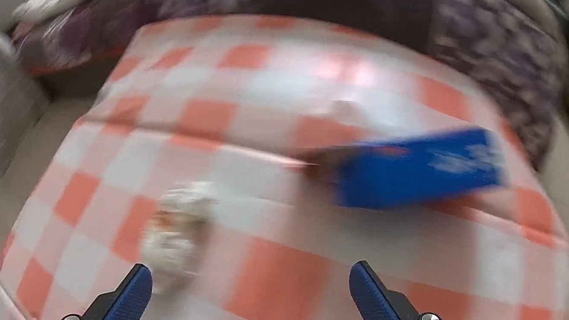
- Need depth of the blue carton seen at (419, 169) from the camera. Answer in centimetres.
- 13.2 cm.
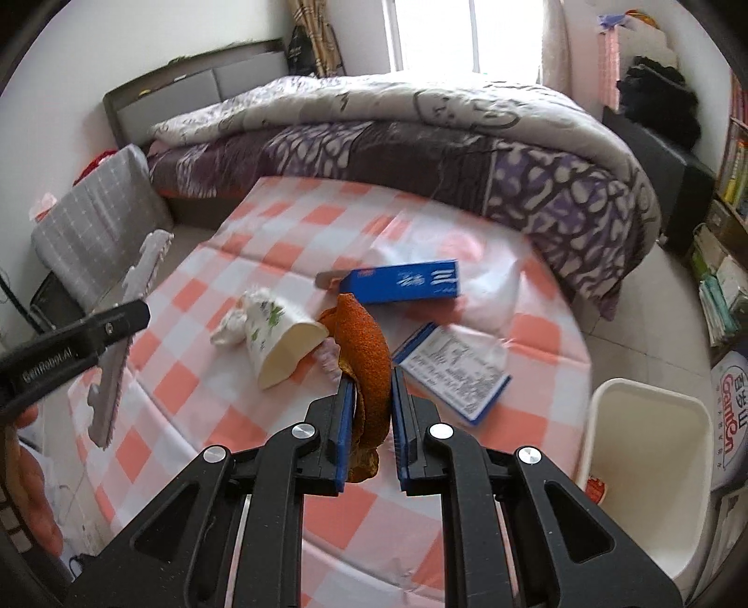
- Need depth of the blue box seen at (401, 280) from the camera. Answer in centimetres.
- 27.1 cm.
